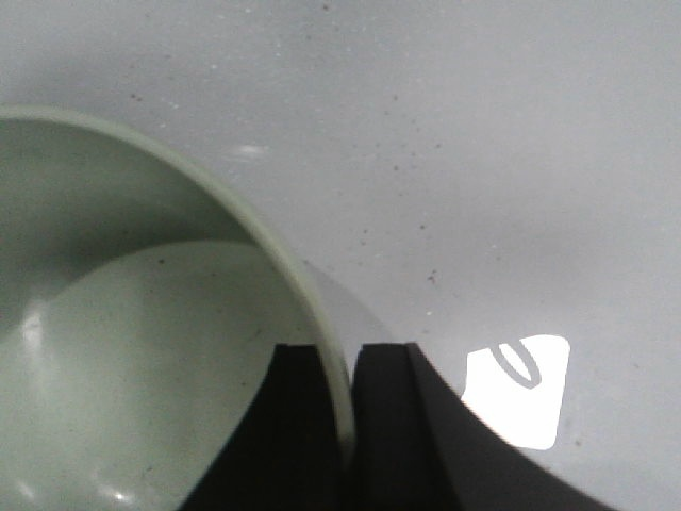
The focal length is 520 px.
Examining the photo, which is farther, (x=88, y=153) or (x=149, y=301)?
(x=149, y=301)

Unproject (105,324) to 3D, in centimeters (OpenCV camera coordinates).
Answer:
(-6.8, 2.4, 15.5)

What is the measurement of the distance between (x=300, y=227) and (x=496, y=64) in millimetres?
76

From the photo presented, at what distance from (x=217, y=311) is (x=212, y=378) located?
0.019 meters

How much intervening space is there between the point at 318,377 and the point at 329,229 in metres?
0.073

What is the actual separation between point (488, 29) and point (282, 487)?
0.135 metres

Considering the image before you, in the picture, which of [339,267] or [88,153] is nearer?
[88,153]

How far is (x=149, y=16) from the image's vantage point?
0.540 feet

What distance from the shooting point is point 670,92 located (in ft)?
0.487

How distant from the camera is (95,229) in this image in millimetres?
149

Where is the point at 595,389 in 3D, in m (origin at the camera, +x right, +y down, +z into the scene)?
(0.078, 0.044, 0.161)

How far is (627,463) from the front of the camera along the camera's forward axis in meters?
0.162

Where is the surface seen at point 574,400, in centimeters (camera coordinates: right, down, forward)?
(7.3, 4.8, 16.2)

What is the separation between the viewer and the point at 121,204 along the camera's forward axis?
14.6 cm

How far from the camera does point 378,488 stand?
75 mm

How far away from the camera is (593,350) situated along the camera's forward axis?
159mm

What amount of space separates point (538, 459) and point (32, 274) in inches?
6.38

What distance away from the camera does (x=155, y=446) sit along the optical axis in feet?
0.499

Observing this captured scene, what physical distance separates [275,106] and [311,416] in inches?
4.13

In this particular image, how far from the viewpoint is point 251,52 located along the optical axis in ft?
0.531
